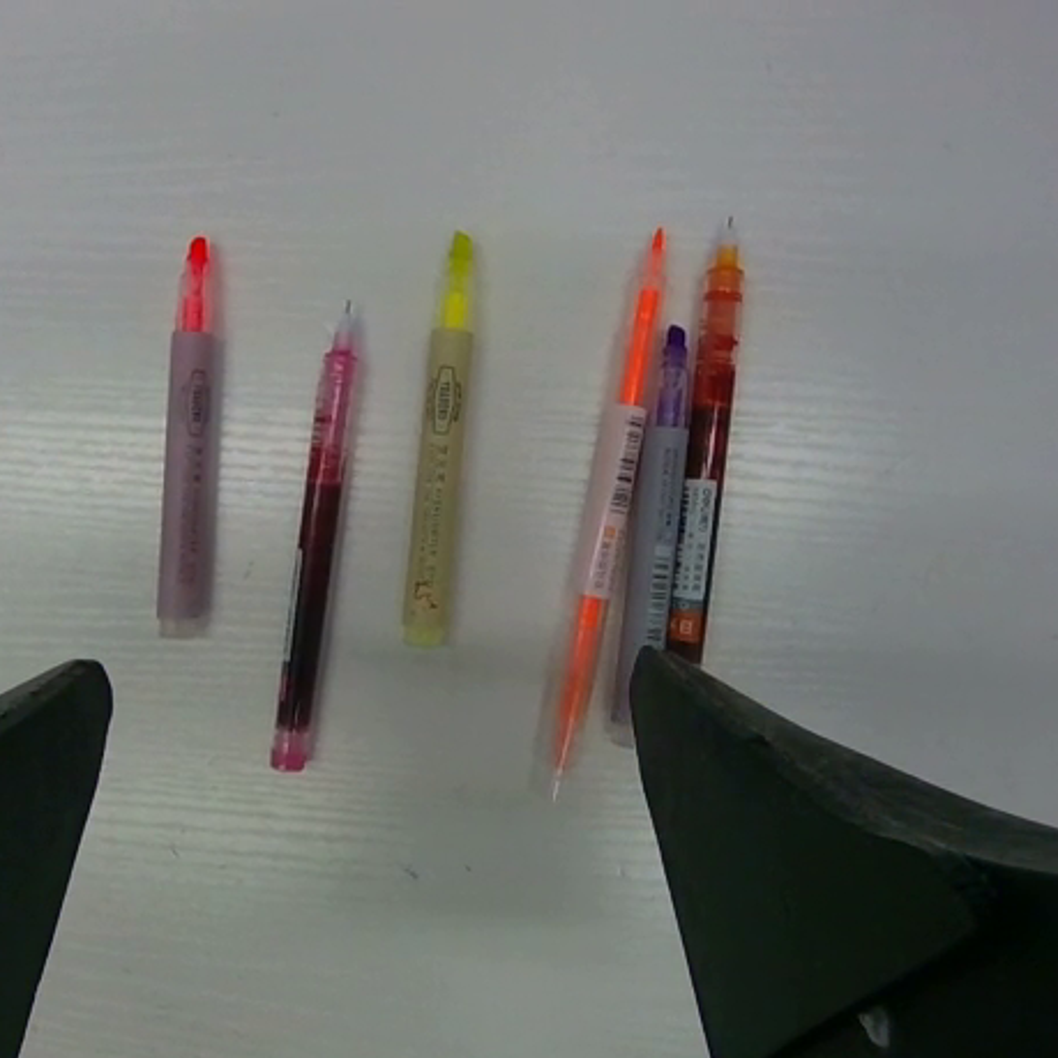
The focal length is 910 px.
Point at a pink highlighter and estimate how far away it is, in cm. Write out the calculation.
Pixel: (192, 420)
Opposite edges: (182, 637), (202, 239)
Size in the image = √((202 − 182)² + (637 − 239)²) = 399 px
Physical size ≈ 10.6 cm
Depth = focal length × physical size ÷ size in the image = 910 × 10.6 ÷ 399 = 24.2 cm
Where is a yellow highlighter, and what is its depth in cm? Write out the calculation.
Pixel: (448, 369)
Opposite edges: (423, 647), (464, 234)
Size in the image = √((464 − 423)² + (647 − 234)²) = 415 px
Physical size ≈ 10.6 cm
Depth = focal length × physical size ÷ size in the image = 910 × 10.6 ÷ 415 = 23.2 cm
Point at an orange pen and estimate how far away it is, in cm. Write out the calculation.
Pixel: (611, 482)
Opposite edges: (552, 793), (661, 230)
Size in the image = √((661 − 552)² + (793 − 230)²) = 573 px
Physical size ≈ 14.6 cm
Depth = focal length × physical size ÷ size in the image = 910 × 14.6 ÷ 573 = 23.2 cm
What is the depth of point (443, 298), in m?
0.235
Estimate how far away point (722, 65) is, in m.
0.225
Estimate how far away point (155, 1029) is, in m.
0.253
